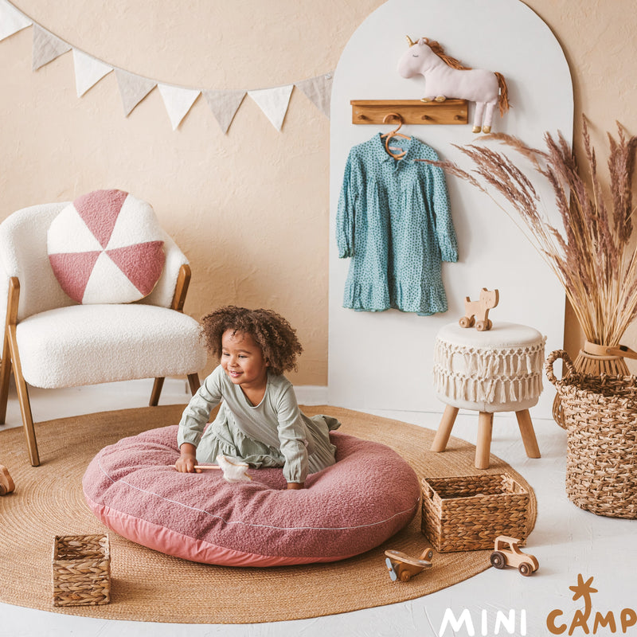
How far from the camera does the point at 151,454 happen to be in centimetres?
225

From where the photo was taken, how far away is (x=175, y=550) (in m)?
1.94

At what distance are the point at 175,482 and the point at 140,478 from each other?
107mm

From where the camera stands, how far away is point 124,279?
2941mm

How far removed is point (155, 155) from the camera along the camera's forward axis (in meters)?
3.28

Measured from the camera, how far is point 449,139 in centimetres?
303

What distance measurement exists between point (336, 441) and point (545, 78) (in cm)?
154

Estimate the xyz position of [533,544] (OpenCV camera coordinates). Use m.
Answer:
(0.56, 0.58, 2.07)

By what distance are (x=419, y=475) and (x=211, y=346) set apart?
0.80 meters

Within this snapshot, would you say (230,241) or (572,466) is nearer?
(572,466)

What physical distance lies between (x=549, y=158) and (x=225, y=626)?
78.6 inches

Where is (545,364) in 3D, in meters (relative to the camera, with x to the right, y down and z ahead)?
(0.69, 0.14, 2.44)

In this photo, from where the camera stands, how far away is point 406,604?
5.86 ft

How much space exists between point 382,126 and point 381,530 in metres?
1.66

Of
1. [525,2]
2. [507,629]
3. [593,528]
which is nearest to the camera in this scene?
[507,629]

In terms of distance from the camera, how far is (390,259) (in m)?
3.12

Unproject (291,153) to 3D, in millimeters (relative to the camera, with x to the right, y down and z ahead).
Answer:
(-106, -655, 3188)

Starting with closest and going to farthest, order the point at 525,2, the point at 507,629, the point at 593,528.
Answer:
the point at 507,629 → the point at 593,528 → the point at 525,2

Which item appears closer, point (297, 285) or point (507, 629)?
point (507, 629)

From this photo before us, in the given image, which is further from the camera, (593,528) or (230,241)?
(230,241)

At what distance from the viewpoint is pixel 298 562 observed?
1.91 m

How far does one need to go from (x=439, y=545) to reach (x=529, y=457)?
0.80 meters

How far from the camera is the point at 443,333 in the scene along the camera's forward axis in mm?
2674
